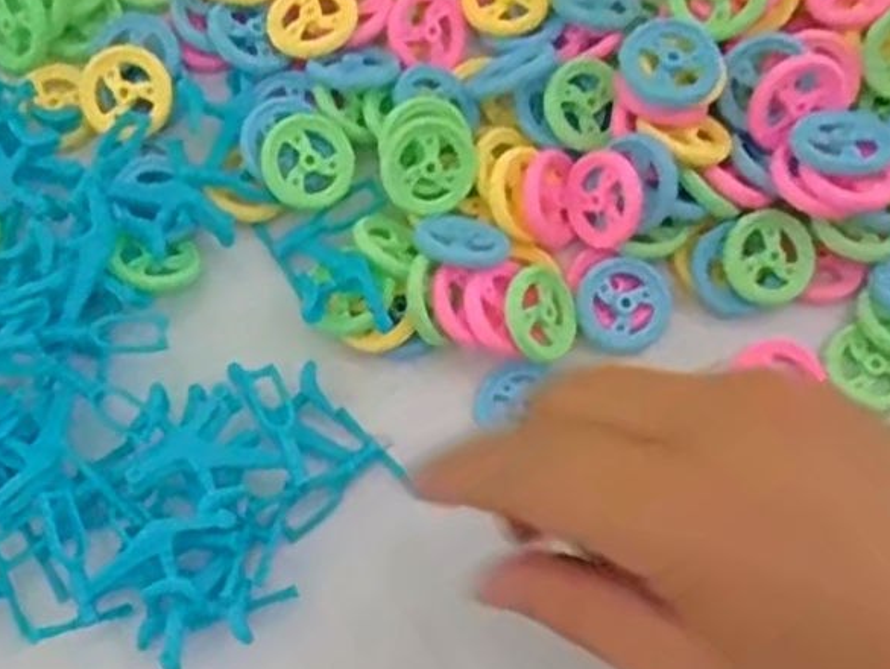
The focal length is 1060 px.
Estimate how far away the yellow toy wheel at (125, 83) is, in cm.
34.8
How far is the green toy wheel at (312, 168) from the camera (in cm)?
33.4
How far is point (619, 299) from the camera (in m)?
0.332
